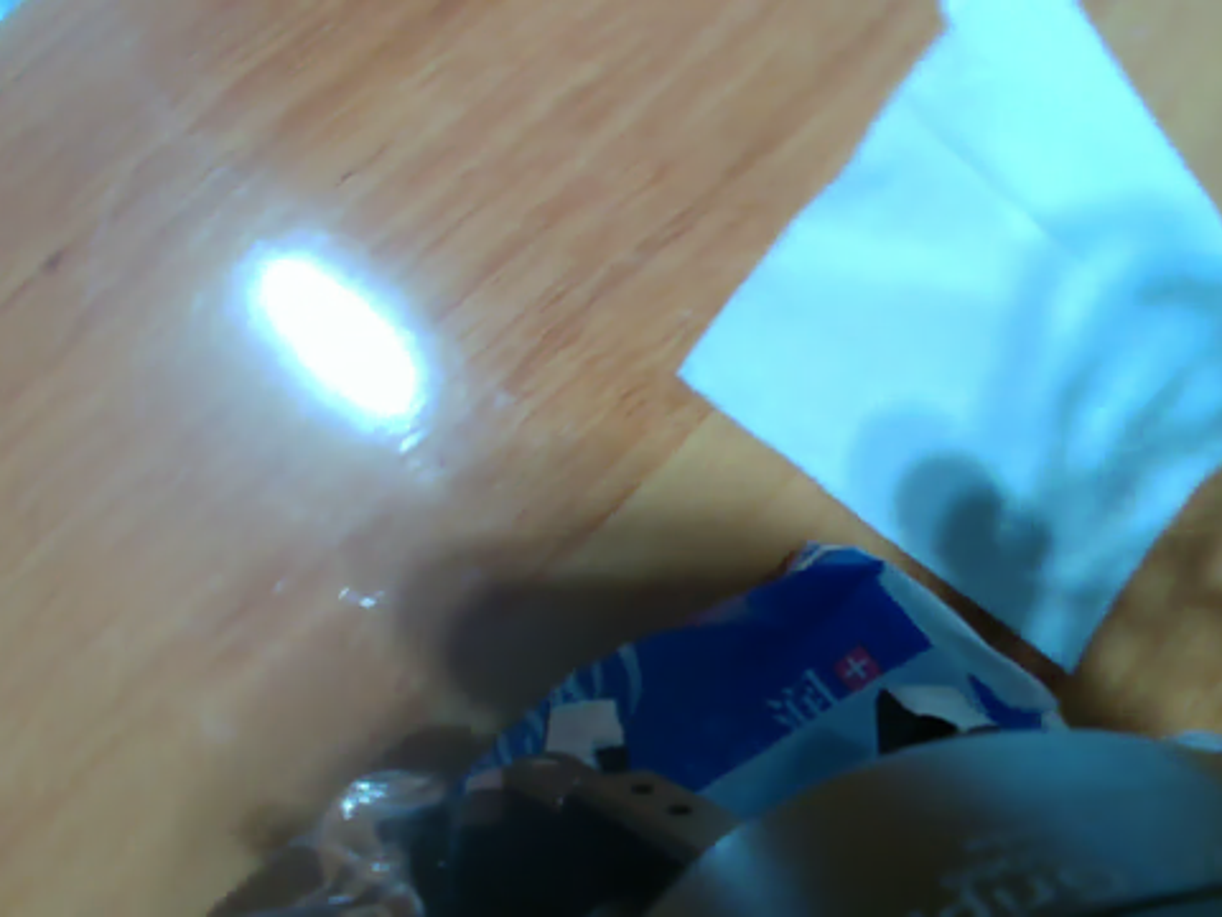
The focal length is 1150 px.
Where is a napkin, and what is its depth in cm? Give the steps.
Pixel: (1004, 345)
Opposite edges: (869, 520), (1161, 135)
Size in pixels = √((1161 - 869)² + (520 - 135)²) = 483 px
True size ≈ 11.6 cm
Distance from the camera = focal length × true size / size in pixels = 1150 × 11.6 / 483 = 27.6 cm
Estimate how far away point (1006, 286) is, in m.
0.268
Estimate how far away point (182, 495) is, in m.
0.244
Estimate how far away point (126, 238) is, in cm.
24.3
